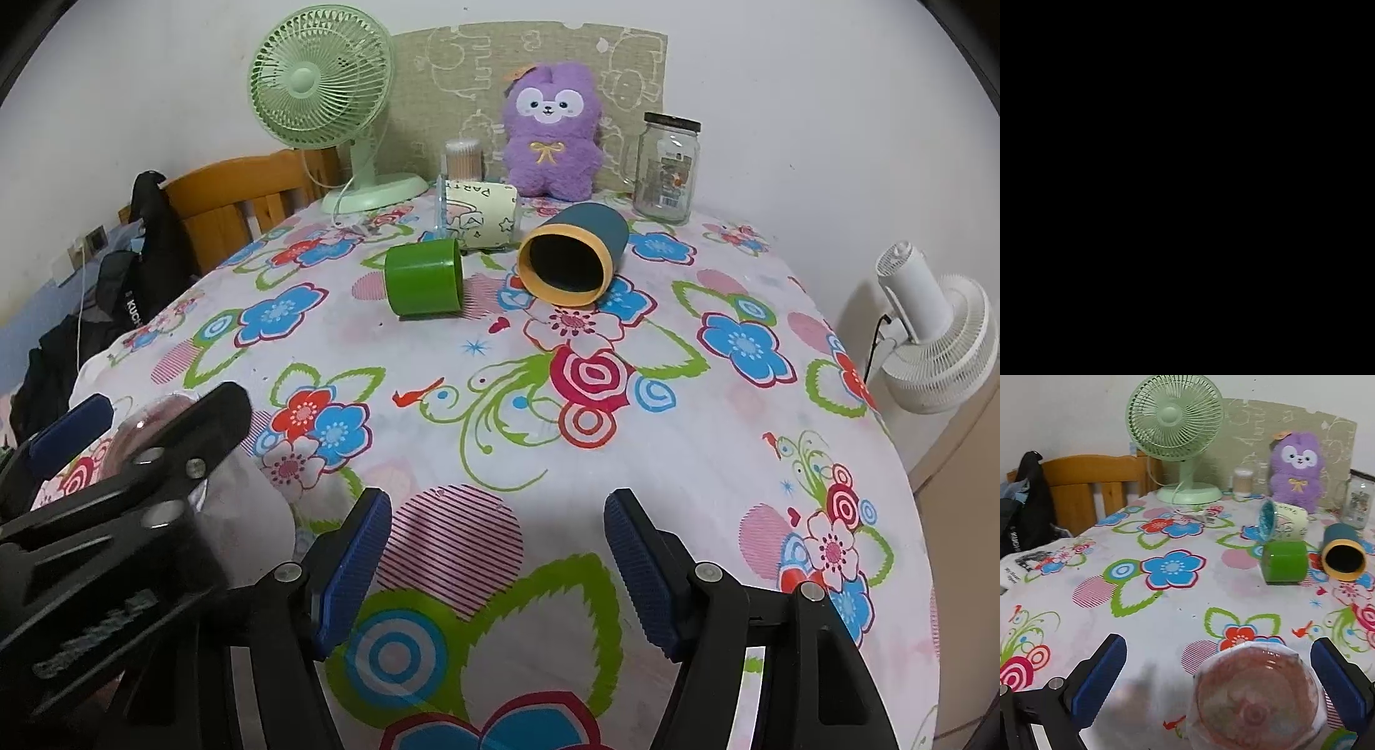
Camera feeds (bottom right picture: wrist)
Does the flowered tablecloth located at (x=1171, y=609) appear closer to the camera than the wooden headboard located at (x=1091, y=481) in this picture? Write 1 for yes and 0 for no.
1
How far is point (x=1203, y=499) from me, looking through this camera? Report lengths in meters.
0.536 m
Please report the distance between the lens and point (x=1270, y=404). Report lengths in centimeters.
47.5 cm
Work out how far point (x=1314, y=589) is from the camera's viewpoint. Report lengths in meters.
0.246 m
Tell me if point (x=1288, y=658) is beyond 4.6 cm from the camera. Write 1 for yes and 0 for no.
1
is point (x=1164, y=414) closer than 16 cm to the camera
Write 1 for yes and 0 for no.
0
